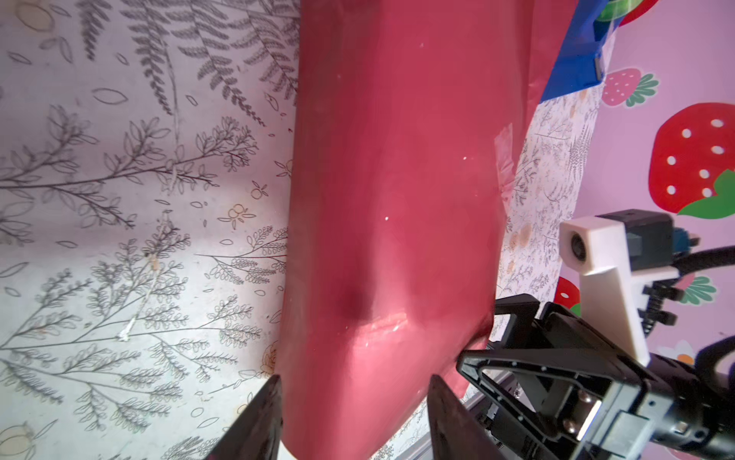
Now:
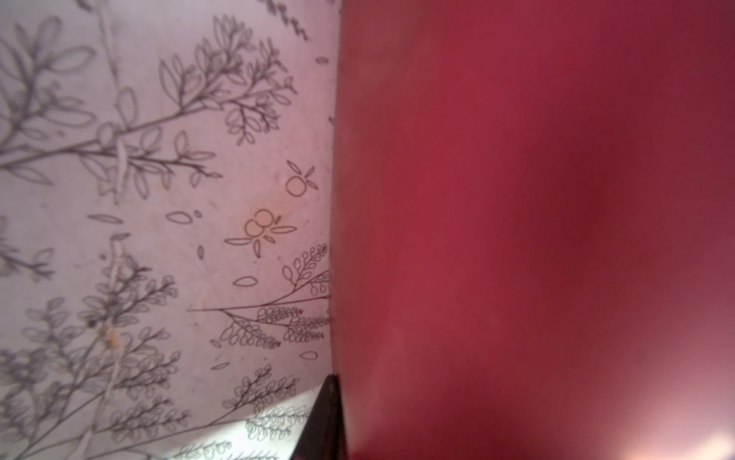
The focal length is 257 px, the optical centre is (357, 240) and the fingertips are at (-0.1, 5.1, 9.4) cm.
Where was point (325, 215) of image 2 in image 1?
[271, 210]
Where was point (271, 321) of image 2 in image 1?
[238, 267]
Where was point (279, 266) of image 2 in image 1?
[245, 235]
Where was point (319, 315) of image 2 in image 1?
[267, 267]
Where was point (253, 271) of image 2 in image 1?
[231, 237]
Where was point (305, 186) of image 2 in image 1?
[261, 194]
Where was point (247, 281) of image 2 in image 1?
[227, 242]
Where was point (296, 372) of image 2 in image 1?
[251, 302]
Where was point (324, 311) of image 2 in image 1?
[269, 265]
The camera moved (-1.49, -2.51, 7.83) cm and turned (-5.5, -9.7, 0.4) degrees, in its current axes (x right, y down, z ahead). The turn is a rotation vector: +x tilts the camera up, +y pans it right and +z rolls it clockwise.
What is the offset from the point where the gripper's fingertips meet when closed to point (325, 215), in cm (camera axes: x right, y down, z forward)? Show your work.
In image 1: (271, 210)
Lens distortion: small
Without the rotation = (271, 210) rotated by (5.5, 9.7, -0.4) degrees = (316, 187)
Shift in y = 187 - 215 = -28 px
Pixels from centre = 187 - 240 = -53 px
Depth = (focal length × move down - pixels from centre × move ahead) / shift = (257 × (-2.51) - (-53) × 7.83) / (-28) = (-645.07 - (-414.99)) / (-28) = -230.08 / (-28) = 8.2 cm
Right of the camera = (x - centre x) × depth / focal length = (325 - 357) × 8.2 / 257 = -1.0 cm
Down from the camera = (y - centre y) × depth / focal length = (215 - 240) × 8.2 / 257 = -0.8 cm
Offset = (right, down, depth) - fingertips = (-1.0, -0.8, 8.2) - (-0.1, 5.1, 9.4) = (-0.9, -5.9, -1.2) cm
Between the fingers? no
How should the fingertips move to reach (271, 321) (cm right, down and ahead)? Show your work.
In image 1: (238, 267)
Lens distortion: small
Without the rotation = (238, 267) rotated by (5.5, 9.7, -0.4) degrees = (288, 242)
Shift in y = 242 - 321 = -79 px
Pixels from centre = 242 - 240 = 2 px
Depth = (focal length × move down - pixels from centre × move ahead) / shift = (257 × (-2.51) - 2 × 7.83) / (-79) = (-645.07 - 15.66) / (-79) = -660.73 / (-79) = 8.4 cm
Right of the camera ≈ -2.8 cm
Down from the camera ≈ 2.4 cm
Offset = (right, down, depth) - fingertips = (-2.8, 2.4, 8.4) - (-0.1, 5.1, 9.4) = (-2.7, -2.7, -1.0) cm
Between the fingers? no
